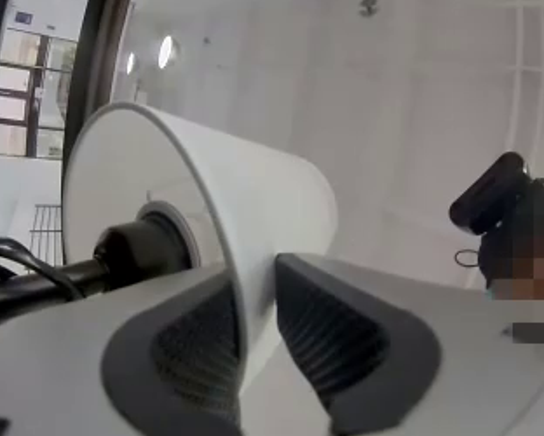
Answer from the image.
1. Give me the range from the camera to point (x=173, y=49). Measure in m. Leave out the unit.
3.1
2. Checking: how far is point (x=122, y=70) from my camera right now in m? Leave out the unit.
4.8
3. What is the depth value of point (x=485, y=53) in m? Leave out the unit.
1.6
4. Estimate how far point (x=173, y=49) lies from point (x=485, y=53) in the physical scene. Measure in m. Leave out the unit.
3.7
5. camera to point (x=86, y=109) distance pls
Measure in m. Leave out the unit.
0.4
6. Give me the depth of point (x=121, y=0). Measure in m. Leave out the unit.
0.3
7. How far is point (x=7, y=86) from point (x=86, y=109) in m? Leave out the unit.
6.6
